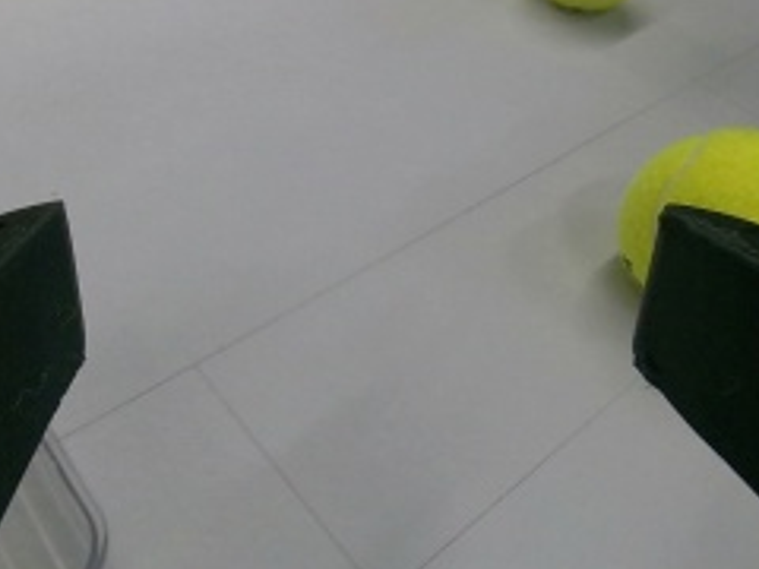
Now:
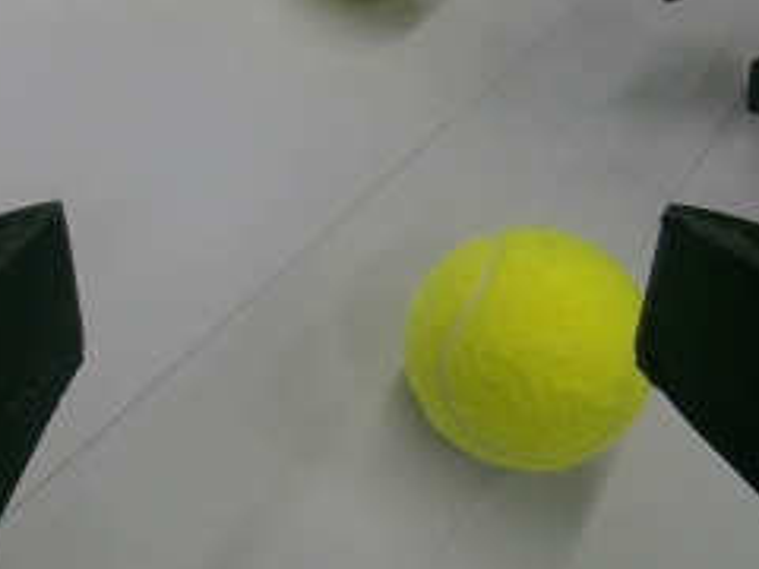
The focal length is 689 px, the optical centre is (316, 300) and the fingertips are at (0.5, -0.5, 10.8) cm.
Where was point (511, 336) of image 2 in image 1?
[716, 184]
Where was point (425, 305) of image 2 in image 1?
[642, 178]
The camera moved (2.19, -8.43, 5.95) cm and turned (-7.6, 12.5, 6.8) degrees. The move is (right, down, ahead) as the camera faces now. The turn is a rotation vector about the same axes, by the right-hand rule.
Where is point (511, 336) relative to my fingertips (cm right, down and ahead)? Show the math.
In image 1: (716, 184)
Lens distortion: small
Without the rotation = (716, 184) rotated by (7.6, -12.5, -6.8) degrees = (525, 67)
Parallax in y = 67 − 336 = -269 px
Pixels from centre = 67 − 300 = -233 px
Depth = (focal length × move down − pixels from centre × move ahead) / parallax = (689 × (-8.43) − (-233) × 5.95) / (-269) = (-5808.27 − (-1386.35)) / (-269) = -4421.92 / (-269) = 16.4 cm
Right of the camera = (x − centre x) × depth / focal length = (511 − 316) × 16.4 / 689 = 4.6 cm
Down from the camera = (y − centre y) × depth / focal length = (336 − 300) × 16.4 / 689 = 0.9 cm
From the fingertips = (right, down, depth) − fingertips = (4.6, 0.9, 16.4) − (0.5, -0.5, 10.8) = (4.1, 1.4, 5.6) cm
Between the fingers? no
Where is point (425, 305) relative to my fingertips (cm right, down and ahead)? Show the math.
In image 1: (642, 178)
Lens distortion: small
Without the rotation = (642, 178) rotated by (7.6, -12.5, -6.8) degrees = (460, 65)
Parallax in y = 65 − 305 = -240 px
Pixels from centre = 65 − 300 = -235 px
Depth = (focal length × move down − pixels from centre × move ahead) / parallax = (689 × (-8.43) − (-235) × 5.95) / (-240) = (-5808.27 − (-1398.25)) / (-240) = -4410.02 / (-240) = 18.4 cm
Right of the camera = (x − centre x) × depth / focal length = (425 − 316) × 18.4 / 689 = 2.9 cm
Down from the camera = (y − centre y) × depth / focal length = (305 − 300) × 18.4 / 689 = 0.1 cm
From the fingertips = (right, down, depth) − fingertips = (2.9, 0.1, 18.4) − (0.5, -0.5, 10.8) = (2.4, 0.6, 7.6) cm
Between the fingers? no
